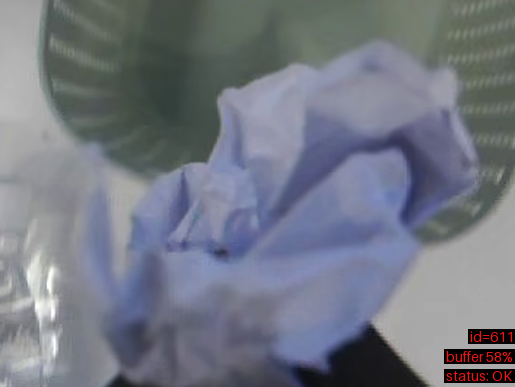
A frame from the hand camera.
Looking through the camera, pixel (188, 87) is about 28.9cm away.
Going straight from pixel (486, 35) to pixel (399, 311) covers 11.8cm.
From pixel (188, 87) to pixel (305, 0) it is 6.1cm.
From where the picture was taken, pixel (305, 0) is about 29.4cm away.
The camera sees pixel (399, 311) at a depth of 30.4cm.
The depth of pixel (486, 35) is 26.1cm.
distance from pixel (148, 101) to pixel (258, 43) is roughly 5.2cm
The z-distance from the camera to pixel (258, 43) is 29.3cm.
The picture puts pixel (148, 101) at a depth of 28.1cm.
